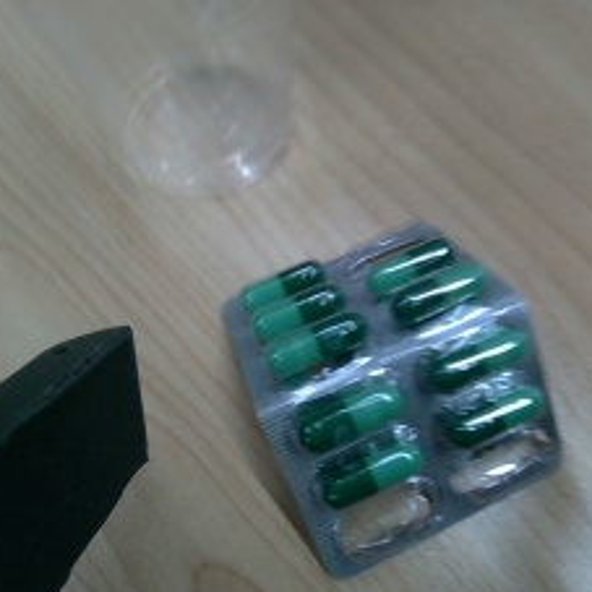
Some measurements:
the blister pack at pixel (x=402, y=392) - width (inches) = 2.3
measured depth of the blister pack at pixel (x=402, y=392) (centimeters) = 11.4
